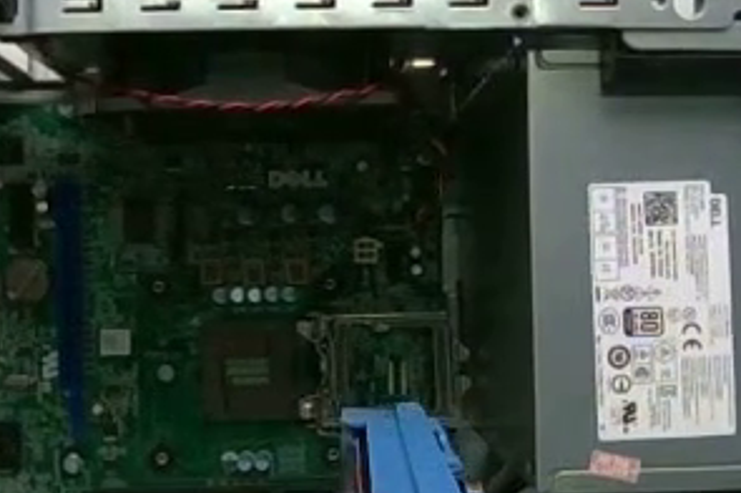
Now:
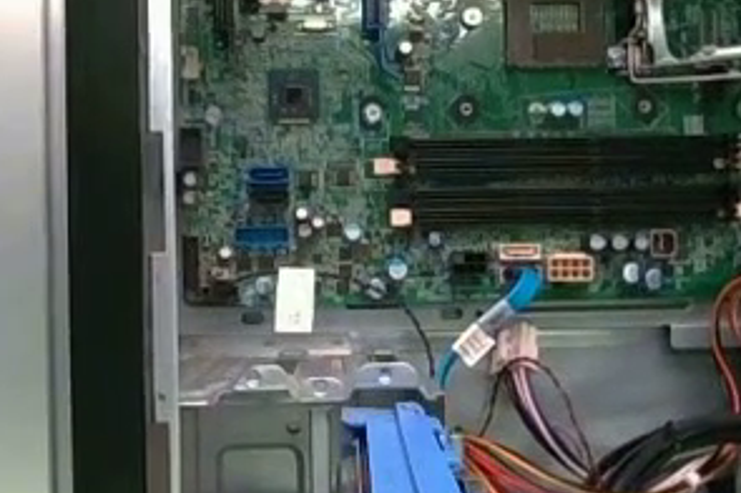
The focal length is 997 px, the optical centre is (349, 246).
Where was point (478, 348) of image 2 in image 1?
out of view
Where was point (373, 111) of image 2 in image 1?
[73, 461]
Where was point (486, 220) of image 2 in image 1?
out of view
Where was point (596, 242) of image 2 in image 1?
out of view
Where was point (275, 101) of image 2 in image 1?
out of view
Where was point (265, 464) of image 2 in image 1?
out of view
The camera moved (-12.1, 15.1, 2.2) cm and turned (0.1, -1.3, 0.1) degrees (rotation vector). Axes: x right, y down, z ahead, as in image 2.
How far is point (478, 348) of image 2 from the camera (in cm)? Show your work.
Match in image 1: out of view, so can't triangulate
Estimated depth: about 36.6 cm
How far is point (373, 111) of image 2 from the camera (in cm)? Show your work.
Match in image 1: (73, 461)
Lens distortion: small
Without the rotation = (73, 461) rotated by (-0.1, 1.3, -0.1) degrees = (97, 462)
Disparity in y = 462 - 111 = 351 px
Pixels from centre = 462 - 246 = 216 px
Depth = (focal length * move down - pixels from centre * move ahead) / disparity = (997 * 15.1 - 216 * 2.2) / 351 = (15054.7 - 475.2) / 351 = 14579.5 / 351 = 41.5 cm
